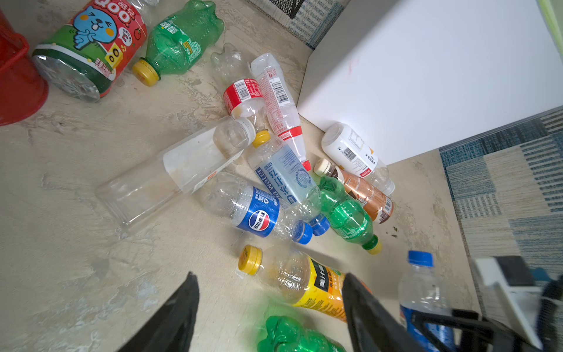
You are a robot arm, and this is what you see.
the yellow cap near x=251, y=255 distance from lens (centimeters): 23.4
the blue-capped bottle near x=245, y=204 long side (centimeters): 16.1
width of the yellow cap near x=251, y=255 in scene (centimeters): 2.8
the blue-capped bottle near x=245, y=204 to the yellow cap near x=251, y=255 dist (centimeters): 5.8
